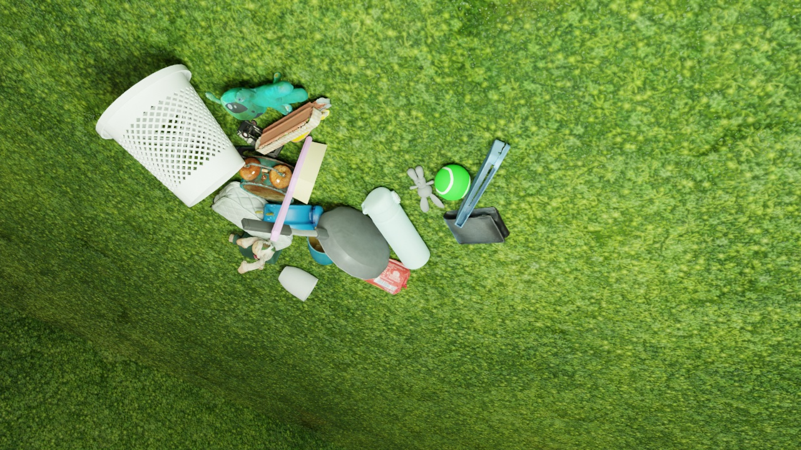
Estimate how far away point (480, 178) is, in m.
1.014
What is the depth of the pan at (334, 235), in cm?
113.9
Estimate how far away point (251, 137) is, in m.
1.123
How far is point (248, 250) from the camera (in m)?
1.433
